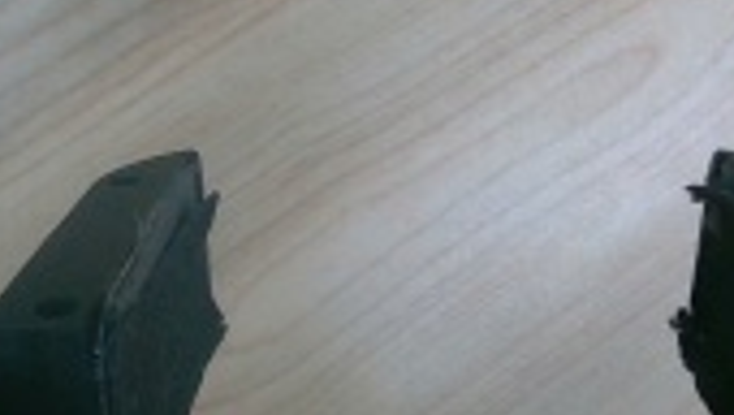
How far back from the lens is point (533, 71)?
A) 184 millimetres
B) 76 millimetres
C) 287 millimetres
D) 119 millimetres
A)
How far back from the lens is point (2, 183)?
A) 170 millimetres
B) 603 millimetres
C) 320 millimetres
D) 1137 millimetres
A)
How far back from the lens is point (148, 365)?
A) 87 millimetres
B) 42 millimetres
A)
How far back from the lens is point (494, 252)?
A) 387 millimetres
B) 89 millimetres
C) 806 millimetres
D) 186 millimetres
D)
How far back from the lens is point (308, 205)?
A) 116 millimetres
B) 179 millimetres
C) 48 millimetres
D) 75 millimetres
B)
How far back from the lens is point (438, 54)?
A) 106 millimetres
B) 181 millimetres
B)
